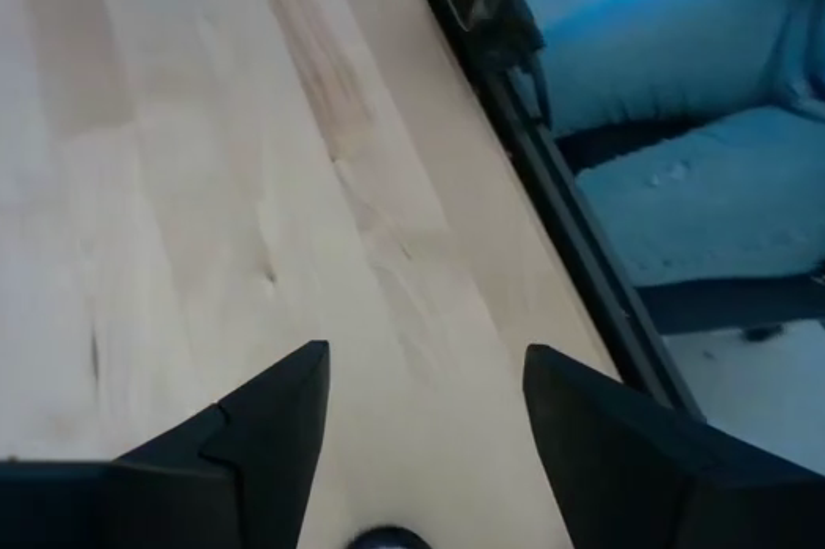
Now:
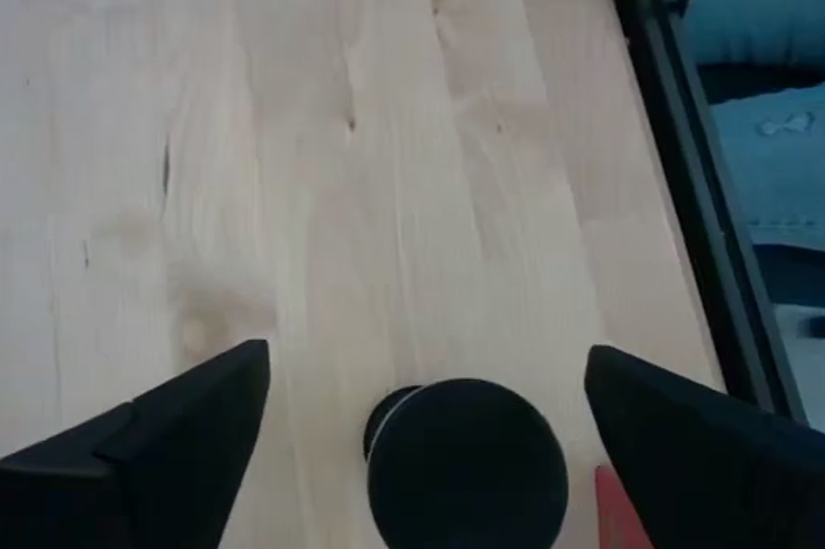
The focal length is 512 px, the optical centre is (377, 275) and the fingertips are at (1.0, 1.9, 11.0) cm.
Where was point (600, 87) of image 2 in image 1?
[492, 200]
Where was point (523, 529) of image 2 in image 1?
out of view
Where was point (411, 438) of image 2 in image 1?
out of view
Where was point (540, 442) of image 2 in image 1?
out of view
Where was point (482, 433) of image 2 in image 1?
out of view
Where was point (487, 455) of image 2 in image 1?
out of view
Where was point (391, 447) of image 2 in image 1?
out of view
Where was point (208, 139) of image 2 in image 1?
[133, 317]
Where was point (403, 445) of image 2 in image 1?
out of view
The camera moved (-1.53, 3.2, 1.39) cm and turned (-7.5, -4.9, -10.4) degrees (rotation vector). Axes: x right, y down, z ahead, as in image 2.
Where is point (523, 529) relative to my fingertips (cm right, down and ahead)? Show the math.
Same point in image 1: out of view, so can't triangulate
Estimated depth ≈ 11.7 cm
Right of the camera = (x - centre x) * depth / focal length = (523 - 377) * 11.7 / 512 = 3.3 cm
Down from the camera = (y - centre y) * depth / focal length = (529 - 275) * 11.7 / 512 = 5.8 cm
From the fingertips = (right, down, depth) - fingertips = (3.3, 5.8, 11.7) - (1.0, 1.9, 11.0) = (2.3, 3.9, 0.7) cm
Between the fingers? no
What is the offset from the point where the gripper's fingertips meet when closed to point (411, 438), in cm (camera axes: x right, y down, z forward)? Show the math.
Same point in image 1: out of view, so can't triangulate
Estimated depth ≈ 12.1 cm
Right of the camera = (x - centre x) * depth / focal length = (411 - 377) * 12.1 / 512 = 0.8 cm
Down from the camera = (y - centre y) * depth / focal length = (438 - 275) * 12.1 / 512 = 3.9 cm
From the fingertips = (right, down, depth) - fingertips = (0.8, 3.9, 12.1) - (1.0, 1.9, 11.0) = (-0.2, 2.0, 1.1) cm
Between the fingers? no
